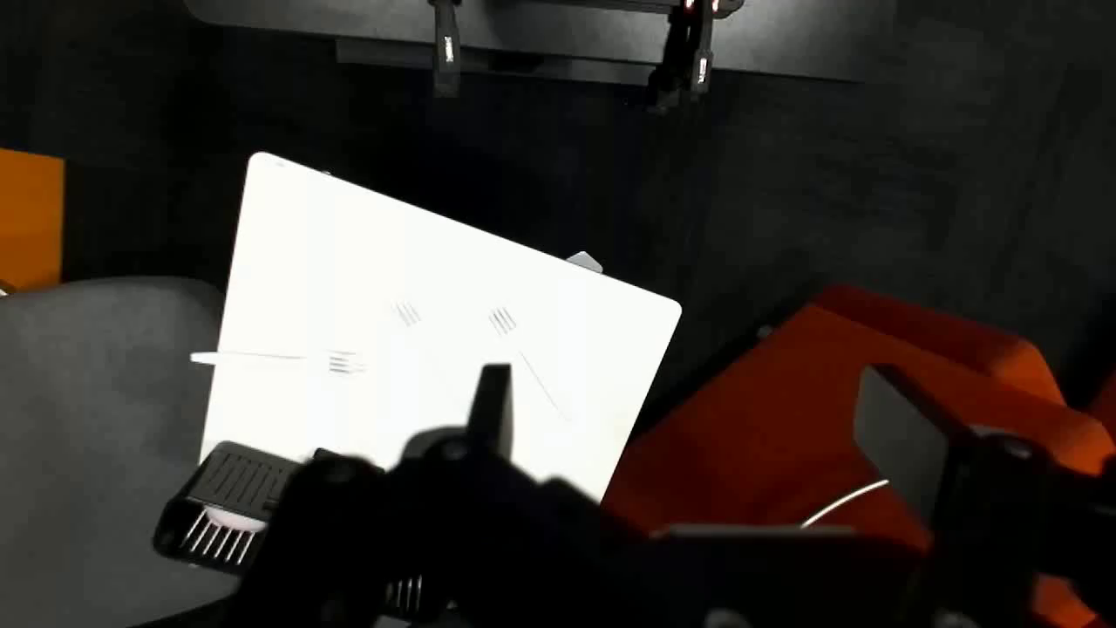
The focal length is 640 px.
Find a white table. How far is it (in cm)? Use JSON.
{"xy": [297, 262], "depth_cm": 61.8}
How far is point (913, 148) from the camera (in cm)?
166.5
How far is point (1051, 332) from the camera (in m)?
1.909
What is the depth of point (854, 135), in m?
1.623
